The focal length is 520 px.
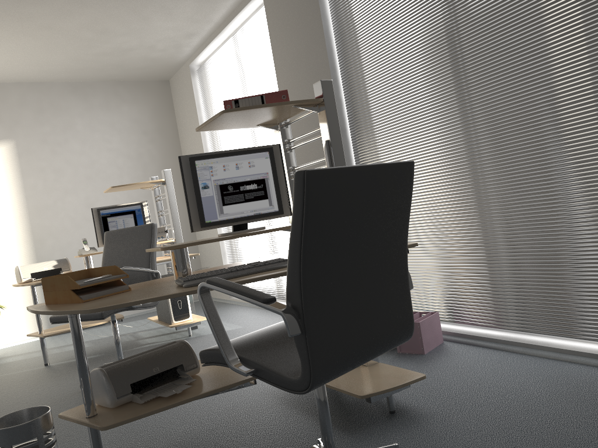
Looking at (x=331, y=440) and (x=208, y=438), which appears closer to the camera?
(x=331, y=440)

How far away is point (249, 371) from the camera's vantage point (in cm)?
152

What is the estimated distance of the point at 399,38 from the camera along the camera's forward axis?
3307 mm

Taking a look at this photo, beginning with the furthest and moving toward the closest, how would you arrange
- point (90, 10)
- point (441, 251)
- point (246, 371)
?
point (90, 10) → point (441, 251) → point (246, 371)

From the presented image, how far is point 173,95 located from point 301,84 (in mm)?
3207

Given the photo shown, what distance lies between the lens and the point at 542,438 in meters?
1.85

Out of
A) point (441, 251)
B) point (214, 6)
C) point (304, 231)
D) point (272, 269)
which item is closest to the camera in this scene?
point (304, 231)

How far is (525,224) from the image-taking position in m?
2.74

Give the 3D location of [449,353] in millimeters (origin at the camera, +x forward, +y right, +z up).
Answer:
(2972, 866, -746)

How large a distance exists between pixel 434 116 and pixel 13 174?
497 centimetres

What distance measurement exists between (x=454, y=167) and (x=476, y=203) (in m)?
0.26

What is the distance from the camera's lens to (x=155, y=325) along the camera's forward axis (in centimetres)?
557

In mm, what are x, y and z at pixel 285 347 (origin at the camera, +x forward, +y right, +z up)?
(1639, -42, -393)

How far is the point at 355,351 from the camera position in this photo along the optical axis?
148 centimetres

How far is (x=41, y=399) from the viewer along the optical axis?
3.45 metres

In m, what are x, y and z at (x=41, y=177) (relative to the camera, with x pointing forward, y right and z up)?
(6.10, -3.04, 0.55)

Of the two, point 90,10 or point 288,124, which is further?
point 90,10

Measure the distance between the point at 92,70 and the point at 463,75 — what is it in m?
4.70

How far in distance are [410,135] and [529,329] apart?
1378 millimetres

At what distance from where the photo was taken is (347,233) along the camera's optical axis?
1437mm

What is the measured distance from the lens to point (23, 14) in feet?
14.4

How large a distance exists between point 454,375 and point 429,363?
25 centimetres

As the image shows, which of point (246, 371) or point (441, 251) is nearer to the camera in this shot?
point (246, 371)
